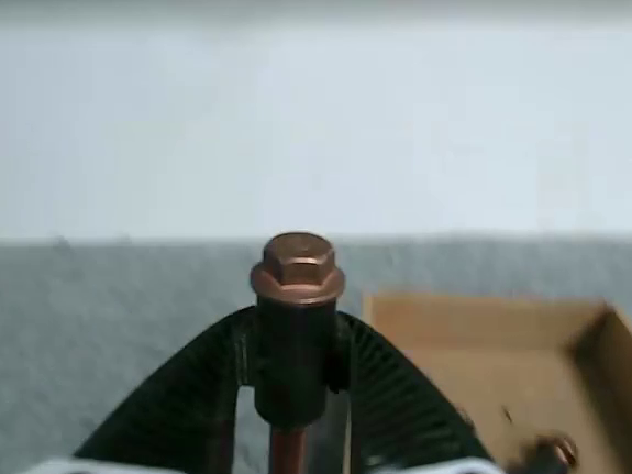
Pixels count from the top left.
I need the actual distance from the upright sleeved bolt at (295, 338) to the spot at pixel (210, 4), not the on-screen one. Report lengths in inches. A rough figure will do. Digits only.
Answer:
14
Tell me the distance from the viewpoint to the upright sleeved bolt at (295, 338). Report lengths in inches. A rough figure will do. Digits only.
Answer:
4
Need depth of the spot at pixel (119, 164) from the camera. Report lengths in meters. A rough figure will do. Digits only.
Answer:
0.45
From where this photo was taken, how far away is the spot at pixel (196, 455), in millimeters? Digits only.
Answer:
78
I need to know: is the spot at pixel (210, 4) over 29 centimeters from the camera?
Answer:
yes
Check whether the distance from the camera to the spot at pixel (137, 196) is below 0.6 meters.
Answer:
yes
